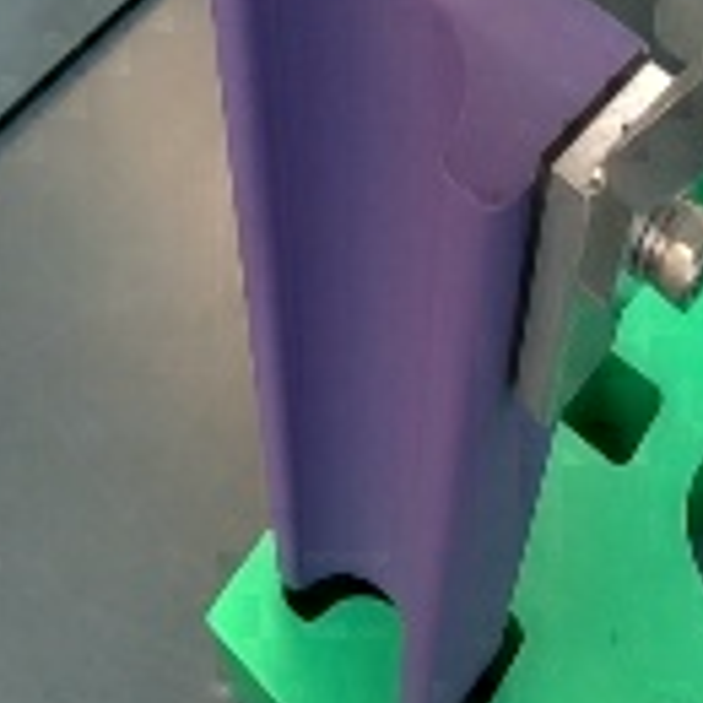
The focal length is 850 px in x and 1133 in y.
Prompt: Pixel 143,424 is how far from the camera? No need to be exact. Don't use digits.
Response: thirteen inches

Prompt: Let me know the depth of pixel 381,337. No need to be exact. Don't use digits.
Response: six inches

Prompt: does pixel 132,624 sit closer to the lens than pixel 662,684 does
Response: no

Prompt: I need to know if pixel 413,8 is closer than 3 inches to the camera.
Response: no

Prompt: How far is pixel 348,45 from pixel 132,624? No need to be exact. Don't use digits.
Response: eight inches

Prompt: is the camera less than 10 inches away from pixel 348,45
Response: yes

